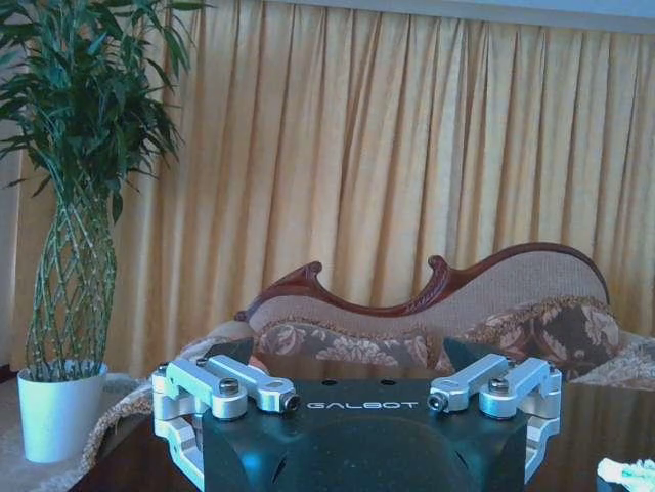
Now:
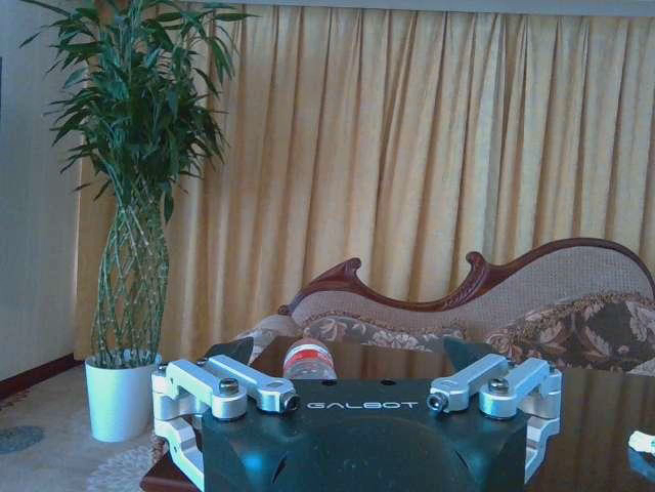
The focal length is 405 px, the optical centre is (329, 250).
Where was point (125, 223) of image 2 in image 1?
[66, 223]
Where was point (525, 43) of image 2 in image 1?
[486, 49]
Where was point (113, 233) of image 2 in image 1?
[52, 233]
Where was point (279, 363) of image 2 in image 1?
hidden
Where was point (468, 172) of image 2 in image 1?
[430, 176]
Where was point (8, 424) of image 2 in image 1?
out of view
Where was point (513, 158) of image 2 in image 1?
[474, 162]
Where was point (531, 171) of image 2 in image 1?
[492, 176]
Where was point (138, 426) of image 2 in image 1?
[78, 445]
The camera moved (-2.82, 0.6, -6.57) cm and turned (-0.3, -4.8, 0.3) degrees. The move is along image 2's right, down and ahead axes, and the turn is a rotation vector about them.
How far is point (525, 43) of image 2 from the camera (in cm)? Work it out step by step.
In image 1: (486, 49)
Lens distortion: small
Corrected for the turn = (486, 49) rotated by (0.3, 4.8, -0.3) degrees = (526, 38)
Disparity in y = 38 - 43 = -5 px, too small to triangulate
Depth ≈ 234.9 cm
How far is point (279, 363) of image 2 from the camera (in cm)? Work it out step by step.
In image 1: hidden, so can't triangulate
Depth ≈ 62.9 cm
